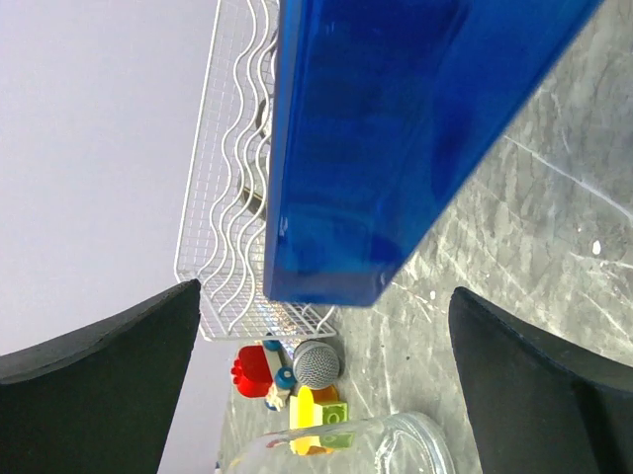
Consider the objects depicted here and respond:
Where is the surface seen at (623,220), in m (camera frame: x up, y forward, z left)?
(0.009, 0.231, -0.175)

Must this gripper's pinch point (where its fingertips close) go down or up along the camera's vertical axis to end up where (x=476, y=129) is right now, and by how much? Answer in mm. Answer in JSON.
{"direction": "up", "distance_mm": 45}

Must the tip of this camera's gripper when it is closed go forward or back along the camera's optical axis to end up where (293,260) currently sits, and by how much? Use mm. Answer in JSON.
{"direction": "forward", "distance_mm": 26}

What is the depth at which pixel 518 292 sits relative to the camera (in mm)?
287

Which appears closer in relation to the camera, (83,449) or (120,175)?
(83,449)

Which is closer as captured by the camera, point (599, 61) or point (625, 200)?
point (625, 200)

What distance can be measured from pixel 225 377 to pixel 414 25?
2.674 feet

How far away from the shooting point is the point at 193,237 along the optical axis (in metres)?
0.597

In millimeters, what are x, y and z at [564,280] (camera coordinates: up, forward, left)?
(-28, 258, -156)

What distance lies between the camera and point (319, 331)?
0.500 m

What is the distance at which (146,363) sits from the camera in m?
0.106

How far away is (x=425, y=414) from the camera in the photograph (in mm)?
354

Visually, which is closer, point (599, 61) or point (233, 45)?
point (599, 61)

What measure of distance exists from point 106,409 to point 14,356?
0.020 metres

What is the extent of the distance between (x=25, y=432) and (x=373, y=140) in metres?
0.090

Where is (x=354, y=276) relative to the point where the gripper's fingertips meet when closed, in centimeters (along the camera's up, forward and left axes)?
(0.1, 3.8, -1.4)

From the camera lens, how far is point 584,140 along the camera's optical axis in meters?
0.256

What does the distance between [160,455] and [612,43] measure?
12.25 inches

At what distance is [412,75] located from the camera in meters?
0.089

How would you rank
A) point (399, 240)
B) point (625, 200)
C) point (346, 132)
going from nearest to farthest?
point (346, 132), point (399, 240), point (625, 200)

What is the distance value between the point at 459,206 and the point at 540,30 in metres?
0.276

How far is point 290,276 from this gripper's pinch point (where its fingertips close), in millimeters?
41

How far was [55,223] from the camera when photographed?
2.082 ft

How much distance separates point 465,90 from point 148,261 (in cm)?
68.5

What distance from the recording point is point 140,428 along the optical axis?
10.4cm

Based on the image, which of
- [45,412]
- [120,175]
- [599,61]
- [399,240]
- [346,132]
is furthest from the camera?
[120,175]

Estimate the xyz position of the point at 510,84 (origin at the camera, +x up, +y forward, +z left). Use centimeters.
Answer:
(3.3, 9.0, -4.2)
